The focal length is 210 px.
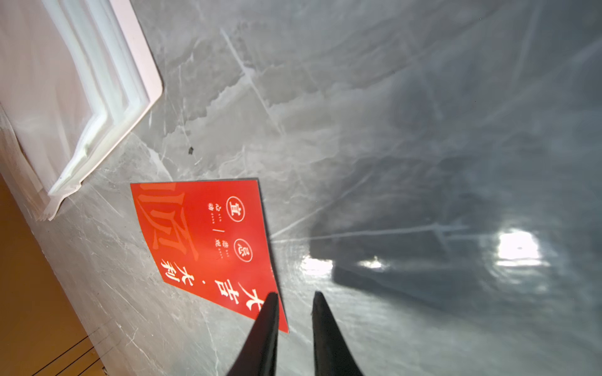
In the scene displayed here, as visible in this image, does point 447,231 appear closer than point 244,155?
Yes

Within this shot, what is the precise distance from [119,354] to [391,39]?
64.9cm

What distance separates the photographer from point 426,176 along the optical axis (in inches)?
2.81

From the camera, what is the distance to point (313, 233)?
10.2 cm

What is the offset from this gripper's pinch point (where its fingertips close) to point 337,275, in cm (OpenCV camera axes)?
(2.0, -0.9, 0.6)

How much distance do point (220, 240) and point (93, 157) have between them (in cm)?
14.2

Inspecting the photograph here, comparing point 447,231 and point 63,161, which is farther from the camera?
point 63,161

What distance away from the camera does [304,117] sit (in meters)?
0.09

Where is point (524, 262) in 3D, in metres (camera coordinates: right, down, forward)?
(0.071, 0.023, 0.065)

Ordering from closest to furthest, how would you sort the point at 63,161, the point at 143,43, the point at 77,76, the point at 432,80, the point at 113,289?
the point at 432,80 → the point at 143,43 → the point at 77,76 → the point at 63,161 → the point at 113,289

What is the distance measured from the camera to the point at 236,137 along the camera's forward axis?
108 millimetres

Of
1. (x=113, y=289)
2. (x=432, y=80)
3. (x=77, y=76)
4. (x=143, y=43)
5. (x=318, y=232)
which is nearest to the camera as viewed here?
(x=432, y=80)

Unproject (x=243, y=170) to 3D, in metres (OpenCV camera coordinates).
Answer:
(-0.028, -0.007, 0.113)

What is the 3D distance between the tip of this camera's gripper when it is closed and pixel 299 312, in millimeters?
34

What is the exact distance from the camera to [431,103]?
65mm

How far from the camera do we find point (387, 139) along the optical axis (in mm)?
74

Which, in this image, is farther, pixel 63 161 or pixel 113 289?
pixel 113 289

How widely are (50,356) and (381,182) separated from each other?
0.93 meters

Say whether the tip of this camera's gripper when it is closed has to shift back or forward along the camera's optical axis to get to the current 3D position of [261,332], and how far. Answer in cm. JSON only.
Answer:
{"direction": "back", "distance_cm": 2.5}

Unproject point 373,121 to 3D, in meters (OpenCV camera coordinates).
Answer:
(0.028, -0.021, 0.075)

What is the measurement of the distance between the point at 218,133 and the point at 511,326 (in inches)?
5.56

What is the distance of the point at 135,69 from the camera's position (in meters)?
0.13

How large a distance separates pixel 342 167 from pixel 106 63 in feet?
0.54

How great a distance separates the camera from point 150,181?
166 millimetres

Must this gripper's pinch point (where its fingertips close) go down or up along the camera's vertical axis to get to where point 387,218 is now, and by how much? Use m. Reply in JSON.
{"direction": "up", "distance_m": 0.038}

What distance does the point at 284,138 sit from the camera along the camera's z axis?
0.09 m

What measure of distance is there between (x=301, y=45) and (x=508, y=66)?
0.06 meters
